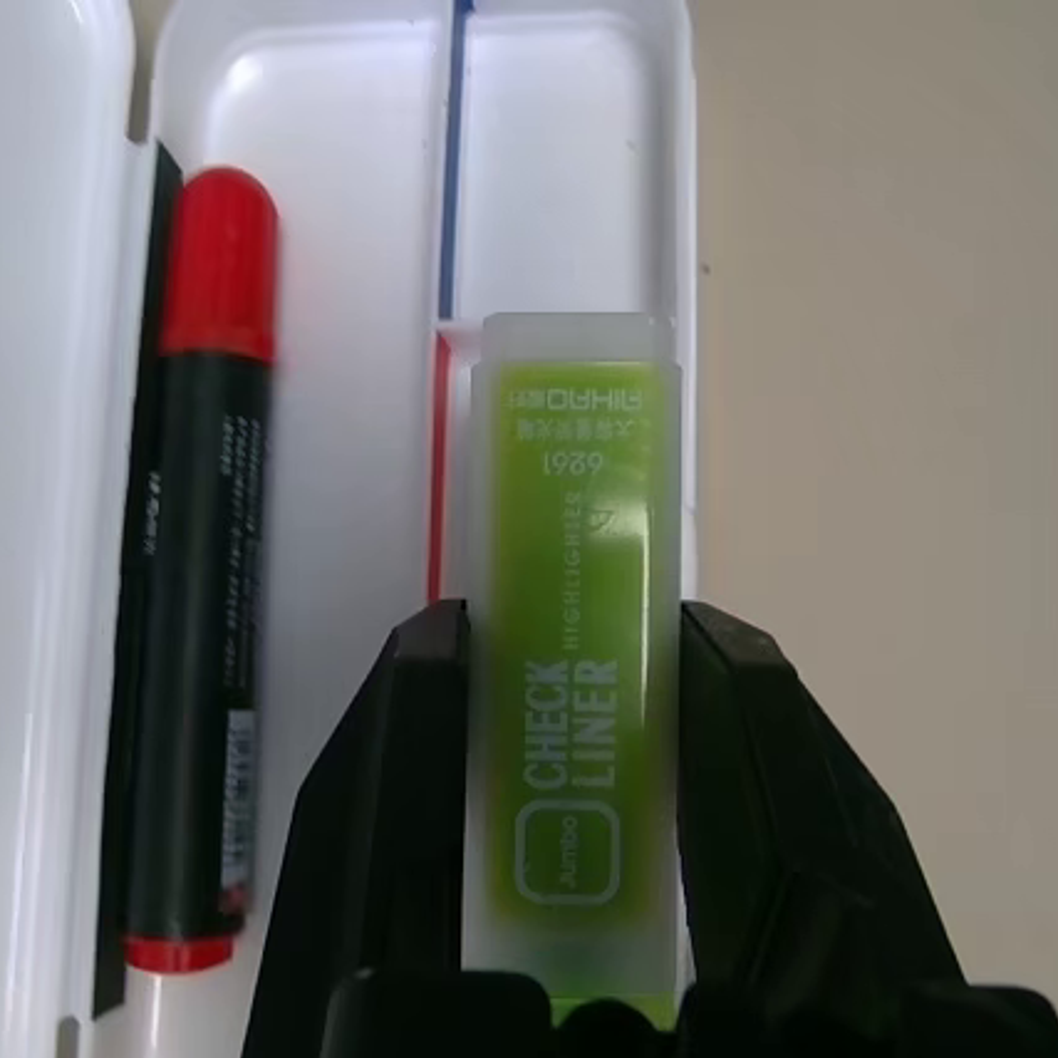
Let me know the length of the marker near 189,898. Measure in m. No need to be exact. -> Roughly 0.12 meters.
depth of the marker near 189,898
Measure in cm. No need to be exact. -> Roughly 14 centimeters.
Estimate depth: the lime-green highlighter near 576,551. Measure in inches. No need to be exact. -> Roughly 4 inches.
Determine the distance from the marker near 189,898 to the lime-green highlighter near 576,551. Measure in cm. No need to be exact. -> Roughly 8 centimeters.
